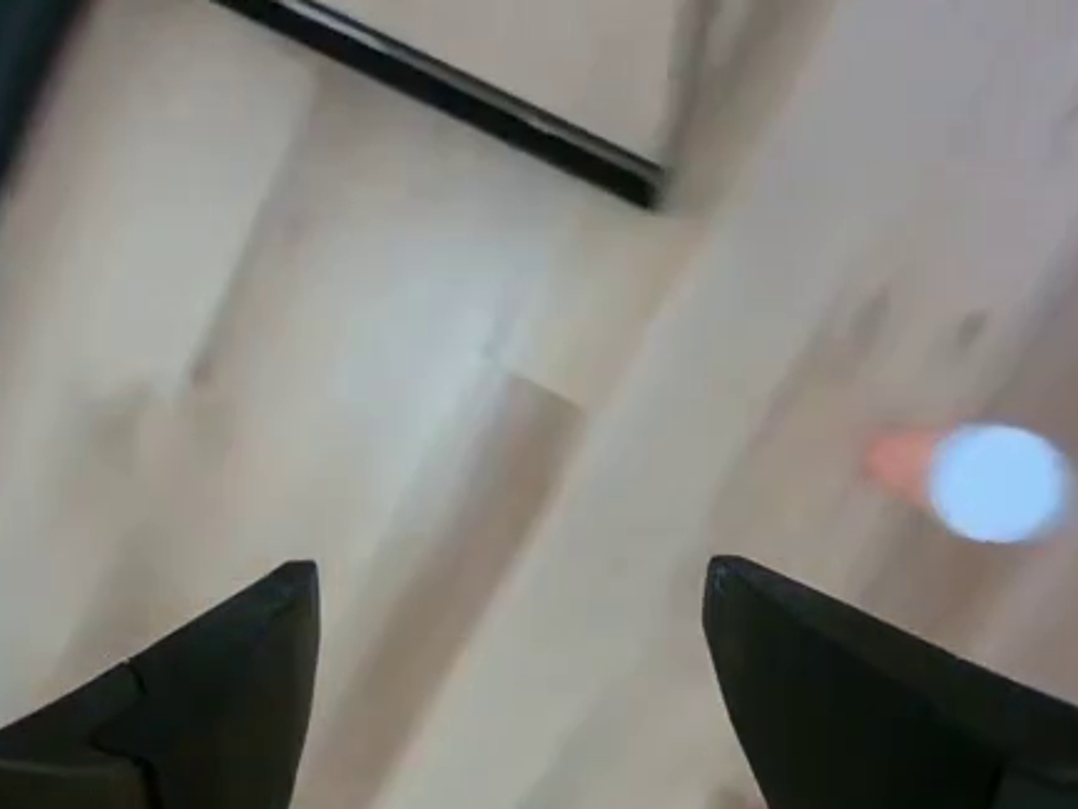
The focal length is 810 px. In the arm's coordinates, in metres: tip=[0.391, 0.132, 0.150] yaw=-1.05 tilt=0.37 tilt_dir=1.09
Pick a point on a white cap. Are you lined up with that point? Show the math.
White cap: at (1002, 481)
Where the gripper would land: (568, 496)
Error right in the image ~ 0.099 m
Error up in the image ~ 0.010 m
Image right, in the arm's axes = (cos(yaw), sin(yaw)) = (cos(-1.05), sin(-1.05)) = (0.498, -0.867)
Image up, in the arm's axes = (-sin(yaw), cos(yaw)) = (0.867, 0.498)
Move = error right * image right + error up * image up = 0.099 * (0.498, -0.867) + 0.010 * (0.867, 0.498) = (0.058, -0.081) m
Goal = tip + move = (0.391, 0.132) + (0.058, -0.081) = (0.449, 0.051) m
Distance to move = sqrt(0.058**2 + (-0.081)**2) = 0.100 m
Lined up (within 0.02 m)? 0.100 >= 0.02, so no
